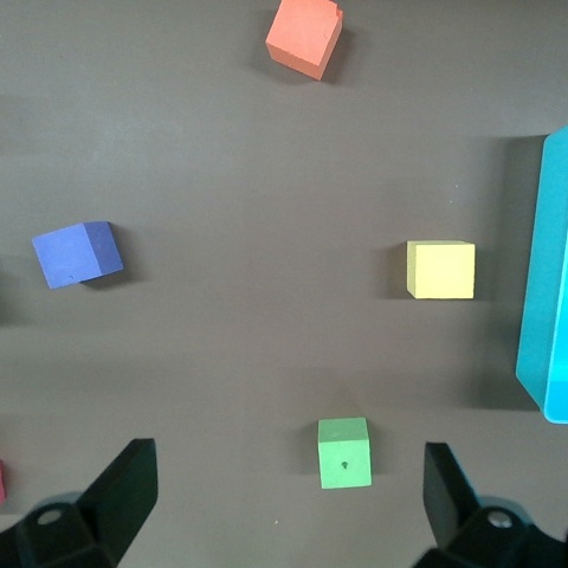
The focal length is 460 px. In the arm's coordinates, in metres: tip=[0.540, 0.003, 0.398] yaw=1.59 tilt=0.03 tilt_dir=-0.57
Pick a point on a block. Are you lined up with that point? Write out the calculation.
Block: pixel (307, 26)
Going straight down, the gripper lands at: (317, 288)
Error right in the image ~ -0.006 m
Error up in the image ~ 0.279 m
Image right, in the arm's axes = (cos(yaw), sin(yaw)) = (cos(1.59), sin(1.59)) = (-0.019, 1.000)
Image up, in the arm's axes = (-sin(yaw), cos(yaw)) = (-1.000, -0.019)
Move = error right * image right + error up * image up = -0.006 * (-0.019, 1.000) + 0.279 * (-1.000, -0.019) = (-0.279, -0.011) m
Goal = tip + move = (0.540, 0.003) + (-0.279, -0.011) = (0.261, -0.008) m
Distance to move = sqrt((-0.279)**2 + (-0.011)**2) = 0.279 m
Lined up (within 0.02 m)? 0.279 >= 0.02, so no
